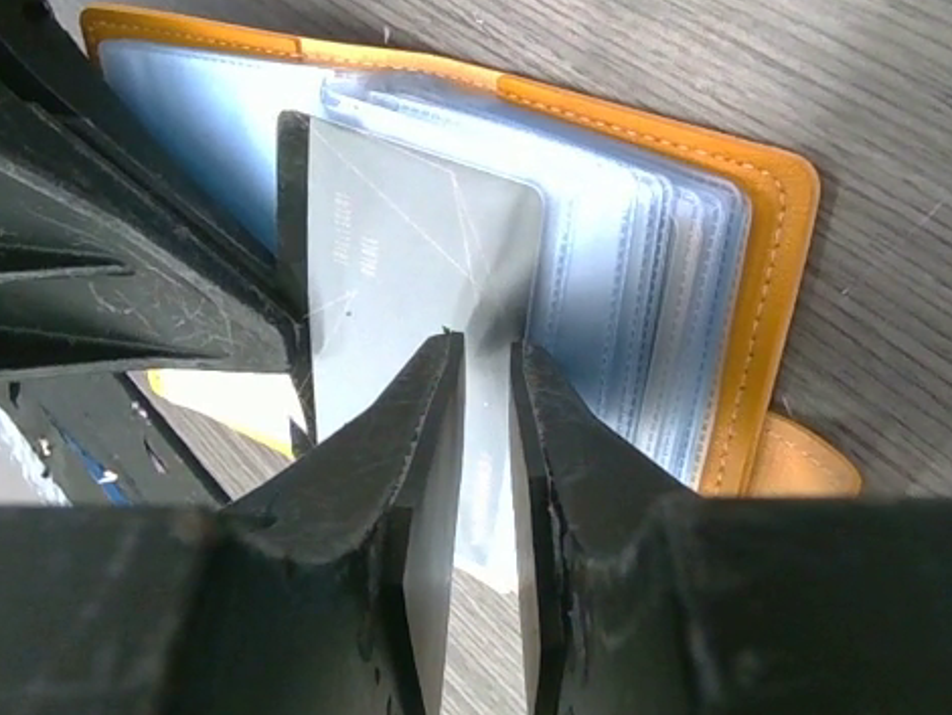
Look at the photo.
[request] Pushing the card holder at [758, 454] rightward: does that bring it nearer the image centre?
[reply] no
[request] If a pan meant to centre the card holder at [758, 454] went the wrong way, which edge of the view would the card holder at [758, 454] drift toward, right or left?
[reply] right
